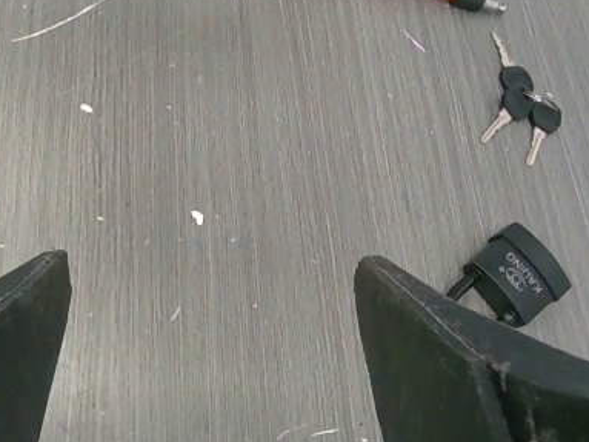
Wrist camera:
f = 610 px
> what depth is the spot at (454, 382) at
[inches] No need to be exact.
roughly 4 inches
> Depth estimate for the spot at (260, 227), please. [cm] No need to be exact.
roughly 40 centimeters
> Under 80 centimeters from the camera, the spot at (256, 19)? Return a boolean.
true
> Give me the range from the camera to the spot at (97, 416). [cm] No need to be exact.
roughly 33 centimeters
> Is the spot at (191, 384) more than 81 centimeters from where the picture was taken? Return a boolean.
false
